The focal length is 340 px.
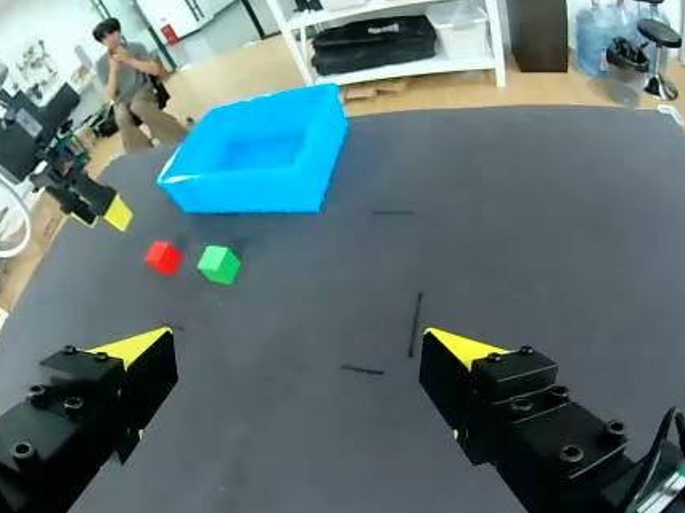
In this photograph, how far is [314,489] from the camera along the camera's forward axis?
0.217 m

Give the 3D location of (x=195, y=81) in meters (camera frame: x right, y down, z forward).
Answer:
(-1.533, -1.829, 2.999)

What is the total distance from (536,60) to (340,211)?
5.964ft

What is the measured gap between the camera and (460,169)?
0.352 m

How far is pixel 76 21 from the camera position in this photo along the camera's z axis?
2.651 m

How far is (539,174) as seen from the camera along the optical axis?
0.313 metres

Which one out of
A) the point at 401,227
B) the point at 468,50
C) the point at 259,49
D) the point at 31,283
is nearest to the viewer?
the point at 401,227

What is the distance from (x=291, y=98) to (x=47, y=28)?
5067mm

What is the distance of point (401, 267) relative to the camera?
12.18 inches

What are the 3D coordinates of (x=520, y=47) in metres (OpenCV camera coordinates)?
(1.002, -1.081, 1.403)

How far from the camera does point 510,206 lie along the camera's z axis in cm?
30.6

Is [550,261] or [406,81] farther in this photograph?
[406,81]

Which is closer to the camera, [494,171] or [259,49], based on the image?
[494,171]

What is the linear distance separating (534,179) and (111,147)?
3.802 metres

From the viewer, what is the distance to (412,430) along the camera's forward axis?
227 millimetres

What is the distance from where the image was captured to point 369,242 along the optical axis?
0.337m

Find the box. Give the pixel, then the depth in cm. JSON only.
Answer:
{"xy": [256, 172], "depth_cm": 34.2}

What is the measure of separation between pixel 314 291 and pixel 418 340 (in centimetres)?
11.1
